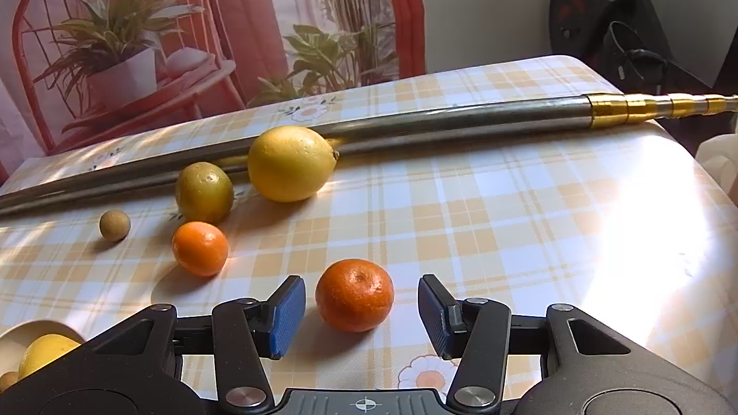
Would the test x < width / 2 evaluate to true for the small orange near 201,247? Yes.
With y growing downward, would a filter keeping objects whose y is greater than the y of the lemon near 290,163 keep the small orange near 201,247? Yes.
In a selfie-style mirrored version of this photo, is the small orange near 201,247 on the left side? No.
